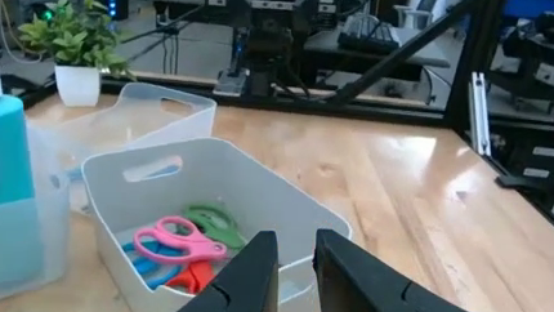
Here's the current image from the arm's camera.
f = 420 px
[request] In the wrist camera's image, what's the vertical gap between the scissors at (179, 244) and the gripper's pointing direction? (Unit: cm) Tell me briefly.
[reply] Just 12.2 cm down.
[request] distance left right from fingers to the scissors at (179, 244)? (Unit: cm) Reply in plain English.
[reply] 7.3 cm to the left to line up with the scissors at (179, 244).
[request] How far forward must the end effector still travel before its fingertips draw level with the scissors at (179, 244)? (Unit: cm) Tell me briefly.
[reply] Roughly 21.2 cm ahead of the tips.
